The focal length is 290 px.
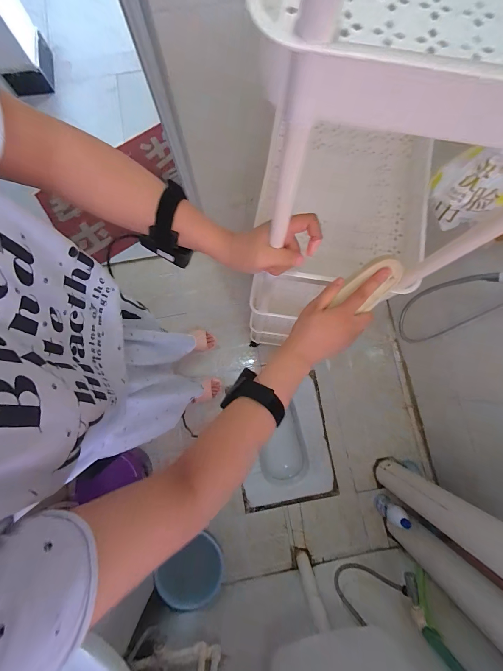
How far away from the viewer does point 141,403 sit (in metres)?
0.49

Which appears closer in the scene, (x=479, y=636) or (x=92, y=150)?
(x=92, y=150)

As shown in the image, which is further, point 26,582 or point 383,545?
point 383,545

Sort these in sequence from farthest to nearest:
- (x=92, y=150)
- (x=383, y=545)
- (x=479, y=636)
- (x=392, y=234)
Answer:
(x=383, y=545), (x=479, y=636), (x=392, y=234), (x=92, y=150)

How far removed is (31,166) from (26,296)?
0.442 feet

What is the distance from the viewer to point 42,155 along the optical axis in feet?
0.91

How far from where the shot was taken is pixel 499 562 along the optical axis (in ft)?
2.10

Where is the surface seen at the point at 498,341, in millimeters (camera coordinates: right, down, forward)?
(652, 16, 765)

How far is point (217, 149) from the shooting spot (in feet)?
2.81

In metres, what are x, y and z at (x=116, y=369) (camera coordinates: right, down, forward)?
(-0.181, 0.045, 0.390)

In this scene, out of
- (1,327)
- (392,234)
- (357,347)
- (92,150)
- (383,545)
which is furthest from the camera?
(357,347)

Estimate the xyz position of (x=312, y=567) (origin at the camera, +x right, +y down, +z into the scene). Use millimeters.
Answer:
(223, 843, 1053)

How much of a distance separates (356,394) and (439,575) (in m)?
0.64

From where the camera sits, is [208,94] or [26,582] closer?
[26,582]

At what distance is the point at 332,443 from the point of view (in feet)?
4.05

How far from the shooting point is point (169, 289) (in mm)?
1366

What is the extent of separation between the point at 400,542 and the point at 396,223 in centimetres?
113.7

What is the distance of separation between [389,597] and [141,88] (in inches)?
99.29

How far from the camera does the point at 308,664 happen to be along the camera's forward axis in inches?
26.84

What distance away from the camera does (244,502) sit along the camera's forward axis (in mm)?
1179

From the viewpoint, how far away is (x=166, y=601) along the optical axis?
1.01 meters

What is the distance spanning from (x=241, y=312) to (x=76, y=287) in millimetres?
1040

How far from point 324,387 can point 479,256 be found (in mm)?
778
